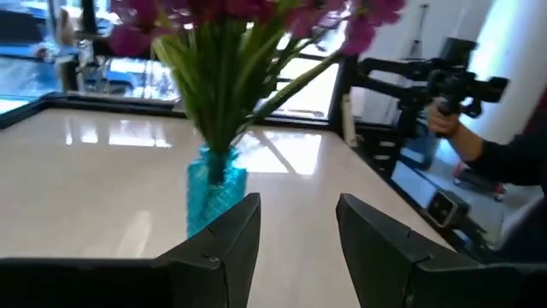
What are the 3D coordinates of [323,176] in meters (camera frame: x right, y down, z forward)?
(0.093, 0.038, 0.545)

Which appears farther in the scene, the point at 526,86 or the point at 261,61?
the point at 526,86

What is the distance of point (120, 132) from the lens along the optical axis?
587 millimetres

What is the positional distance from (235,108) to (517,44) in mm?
3284

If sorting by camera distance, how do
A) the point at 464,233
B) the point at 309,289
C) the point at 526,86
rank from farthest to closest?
1. the point at 526,86
2. the point at 464,233
3. the point at 309,289

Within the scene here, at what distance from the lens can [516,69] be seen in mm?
2505

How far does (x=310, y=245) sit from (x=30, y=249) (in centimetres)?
31.1

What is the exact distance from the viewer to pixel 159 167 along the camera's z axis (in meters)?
0.479

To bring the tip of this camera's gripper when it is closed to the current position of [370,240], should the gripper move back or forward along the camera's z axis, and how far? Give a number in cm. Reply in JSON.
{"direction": "back", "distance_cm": 3.1}

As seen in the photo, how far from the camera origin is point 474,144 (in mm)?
579

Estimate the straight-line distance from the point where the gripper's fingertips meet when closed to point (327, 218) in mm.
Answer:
326

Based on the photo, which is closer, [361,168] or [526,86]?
[361,168]

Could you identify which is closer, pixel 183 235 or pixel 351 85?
pixel 183 235

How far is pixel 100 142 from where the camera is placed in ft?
1.731

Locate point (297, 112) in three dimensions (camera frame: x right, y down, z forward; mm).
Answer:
(62, -132, 820)

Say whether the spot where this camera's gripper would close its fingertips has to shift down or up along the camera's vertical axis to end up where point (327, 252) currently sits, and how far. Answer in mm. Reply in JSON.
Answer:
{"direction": "down", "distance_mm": 102}

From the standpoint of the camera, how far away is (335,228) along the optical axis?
400 millimetres

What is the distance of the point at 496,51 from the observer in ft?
8.509

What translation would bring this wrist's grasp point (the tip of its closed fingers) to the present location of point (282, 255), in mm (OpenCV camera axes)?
(-2, 100, 226)

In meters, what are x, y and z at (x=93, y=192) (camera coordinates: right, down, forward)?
(-0.258, 0.049, 0.388)

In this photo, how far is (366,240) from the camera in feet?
0.268

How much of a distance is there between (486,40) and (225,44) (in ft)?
11.130

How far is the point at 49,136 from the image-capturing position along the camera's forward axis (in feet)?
1.711

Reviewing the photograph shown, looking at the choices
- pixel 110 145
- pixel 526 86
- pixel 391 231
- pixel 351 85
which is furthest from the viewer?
pixel 526 86

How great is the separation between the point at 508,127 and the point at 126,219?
3413mm

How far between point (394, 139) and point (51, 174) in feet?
2.760

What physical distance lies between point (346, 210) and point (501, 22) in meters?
3.404
